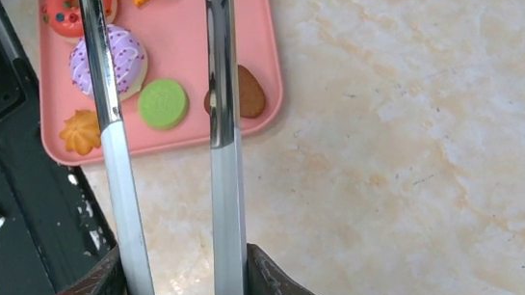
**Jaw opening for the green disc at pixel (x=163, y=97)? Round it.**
4 centimetres

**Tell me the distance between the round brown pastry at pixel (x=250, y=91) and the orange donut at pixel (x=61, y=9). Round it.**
19 centimetres

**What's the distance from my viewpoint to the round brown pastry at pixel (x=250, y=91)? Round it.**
34 centimetres

